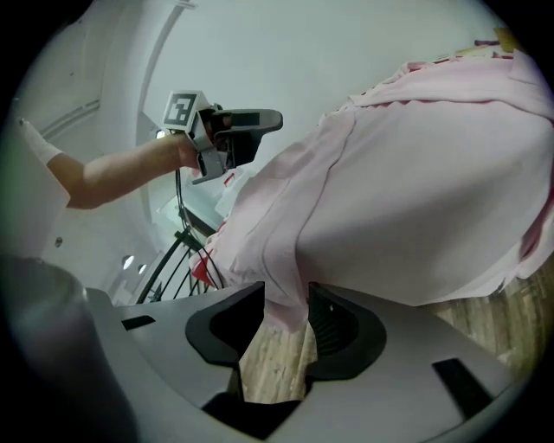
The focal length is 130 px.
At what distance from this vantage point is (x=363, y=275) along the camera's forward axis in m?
0.09

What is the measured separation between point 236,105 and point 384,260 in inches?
38.71

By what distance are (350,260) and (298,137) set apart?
2.659 feet

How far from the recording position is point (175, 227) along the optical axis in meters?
3.34

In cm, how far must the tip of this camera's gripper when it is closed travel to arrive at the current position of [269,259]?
2.1

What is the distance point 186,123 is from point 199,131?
0.097 feet

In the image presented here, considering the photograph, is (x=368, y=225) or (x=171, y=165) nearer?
(x=368, y=225)

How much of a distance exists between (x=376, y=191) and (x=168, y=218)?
4.78 meters

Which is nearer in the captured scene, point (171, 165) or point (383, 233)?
point (383, 233)

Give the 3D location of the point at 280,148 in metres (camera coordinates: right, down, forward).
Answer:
(-0.016, -0.463, 0.775)

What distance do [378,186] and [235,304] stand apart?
120mm

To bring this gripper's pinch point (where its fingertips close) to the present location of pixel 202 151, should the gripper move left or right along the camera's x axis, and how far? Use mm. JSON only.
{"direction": "left", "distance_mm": 120}

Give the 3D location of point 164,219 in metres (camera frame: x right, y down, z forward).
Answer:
(-3.604, -0.035, 3.211)

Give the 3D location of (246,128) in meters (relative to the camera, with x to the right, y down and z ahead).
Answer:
(-0.056, -0.142, 0.173)

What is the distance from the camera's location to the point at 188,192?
346.0 cm

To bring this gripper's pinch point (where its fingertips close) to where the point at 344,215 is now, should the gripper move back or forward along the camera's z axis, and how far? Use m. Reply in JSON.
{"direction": "back", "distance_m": 0.022}

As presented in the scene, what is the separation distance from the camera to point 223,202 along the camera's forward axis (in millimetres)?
809

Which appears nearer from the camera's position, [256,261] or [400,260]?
[400,260]

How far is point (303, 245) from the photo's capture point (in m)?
0.10

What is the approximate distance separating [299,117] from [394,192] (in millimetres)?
789

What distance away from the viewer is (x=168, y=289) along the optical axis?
196.7cm

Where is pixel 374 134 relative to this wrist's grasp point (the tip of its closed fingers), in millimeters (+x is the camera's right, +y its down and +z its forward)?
(112, -151, 8)

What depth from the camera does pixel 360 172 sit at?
3.84 inches

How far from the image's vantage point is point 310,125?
638mm

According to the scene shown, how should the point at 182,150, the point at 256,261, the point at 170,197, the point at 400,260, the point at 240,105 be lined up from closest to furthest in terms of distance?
1. the point at 400,260
2. the point at 256,261
3. the point at 182,150
4. the point at 240,105
5. the point at 170,197

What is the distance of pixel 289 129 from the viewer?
67.9 centimetres

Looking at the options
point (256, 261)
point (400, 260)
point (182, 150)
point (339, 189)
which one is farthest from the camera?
point (182, 150)
